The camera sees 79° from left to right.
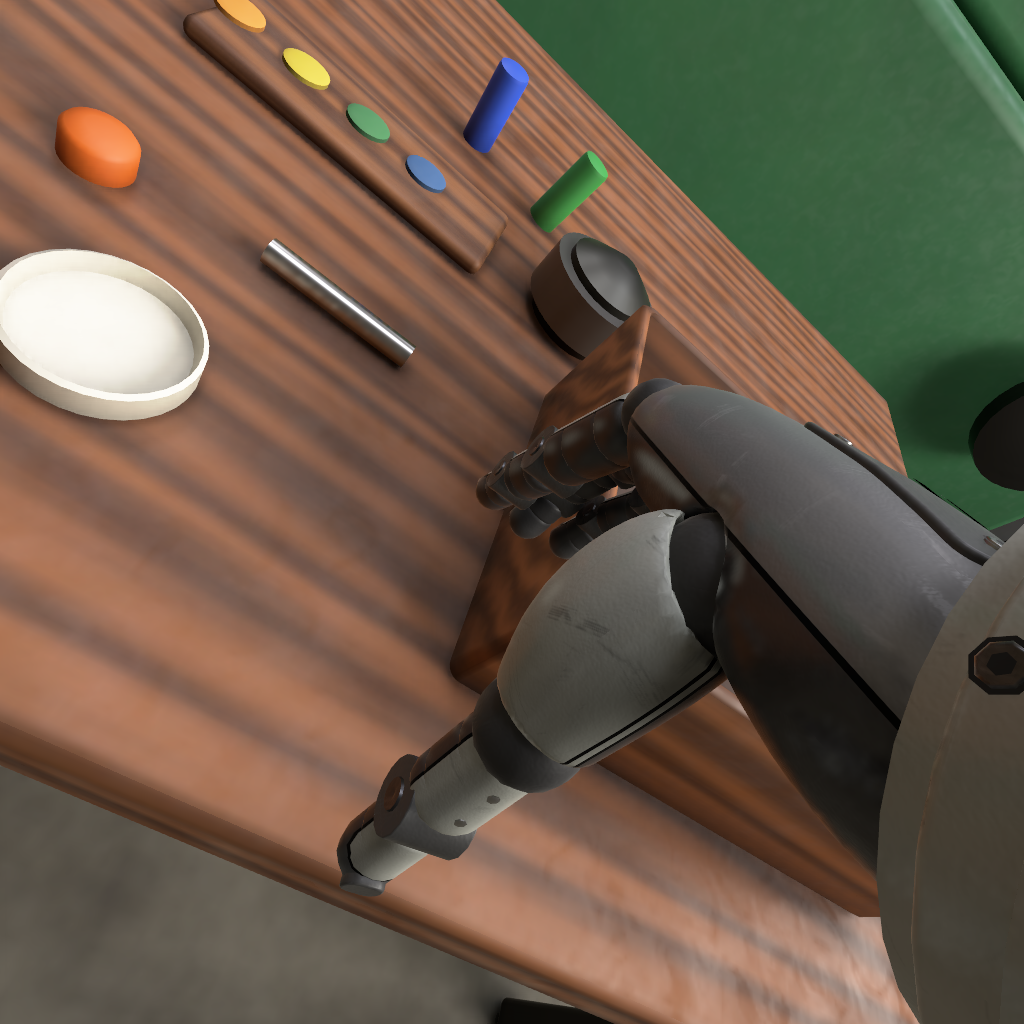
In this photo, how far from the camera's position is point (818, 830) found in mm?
402

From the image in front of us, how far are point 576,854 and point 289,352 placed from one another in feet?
1.22

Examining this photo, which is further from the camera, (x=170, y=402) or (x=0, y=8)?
(x=0, y=8)

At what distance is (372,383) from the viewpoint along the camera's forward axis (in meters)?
0.45

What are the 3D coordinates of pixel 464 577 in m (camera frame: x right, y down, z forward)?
(-0.032, 0.045, 0.423)

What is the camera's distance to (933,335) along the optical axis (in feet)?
5.24

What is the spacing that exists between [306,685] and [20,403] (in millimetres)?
199

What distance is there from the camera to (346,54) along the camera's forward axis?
2.111 ft

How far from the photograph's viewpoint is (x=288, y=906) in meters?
1.00

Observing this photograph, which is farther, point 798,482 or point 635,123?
point 635,123

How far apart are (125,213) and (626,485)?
0.40m

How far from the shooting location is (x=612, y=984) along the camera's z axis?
353 millimetres

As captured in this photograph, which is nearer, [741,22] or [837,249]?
[741,22]

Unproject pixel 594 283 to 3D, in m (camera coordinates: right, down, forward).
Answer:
(0.077, -0.215, 0.582)

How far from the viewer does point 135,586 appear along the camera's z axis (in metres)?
0.30

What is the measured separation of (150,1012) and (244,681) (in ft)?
2.92

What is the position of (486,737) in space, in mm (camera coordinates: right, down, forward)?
(-4, 34, 93)

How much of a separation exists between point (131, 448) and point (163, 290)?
0.10 metres

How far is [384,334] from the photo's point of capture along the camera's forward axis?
0.46 meters

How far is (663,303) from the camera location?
84.2 cm

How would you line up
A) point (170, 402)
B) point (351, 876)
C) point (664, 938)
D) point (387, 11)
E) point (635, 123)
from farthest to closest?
1. point (635, 123)
2. point (387, 11)
3. point (664, 938)
4. point (170, 402)
5. point (351, 876)

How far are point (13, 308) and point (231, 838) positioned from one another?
0.29 meters

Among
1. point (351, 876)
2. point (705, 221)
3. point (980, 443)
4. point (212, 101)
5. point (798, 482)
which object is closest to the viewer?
point (798, 482)
